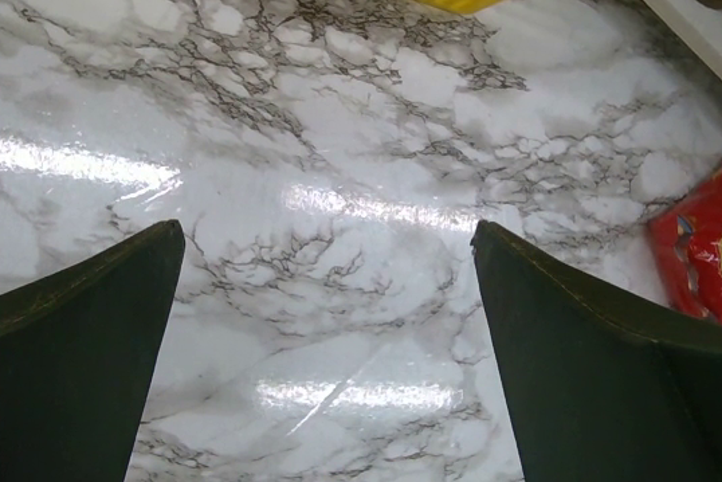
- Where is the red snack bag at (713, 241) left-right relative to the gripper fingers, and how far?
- Roughly 30.7 centimeters right.
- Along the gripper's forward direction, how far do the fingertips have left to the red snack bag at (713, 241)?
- 14.7 centimeters forward.
